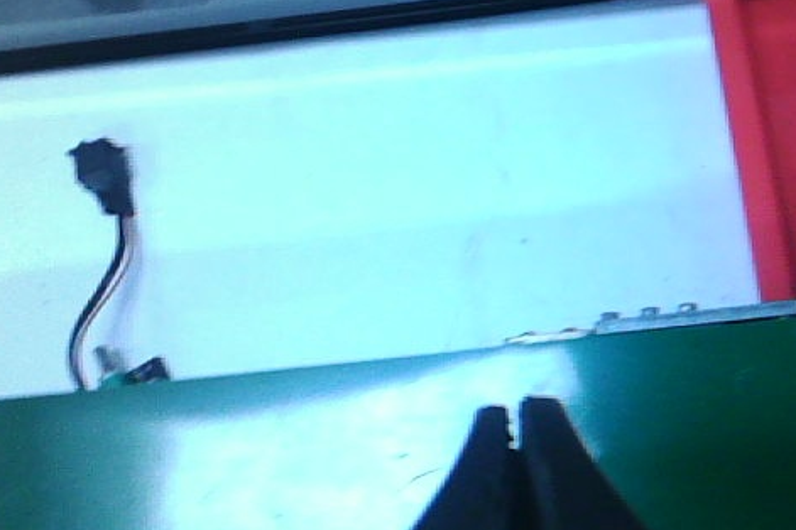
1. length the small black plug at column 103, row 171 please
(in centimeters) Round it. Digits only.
4
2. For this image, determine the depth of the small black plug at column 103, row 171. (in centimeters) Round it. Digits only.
40
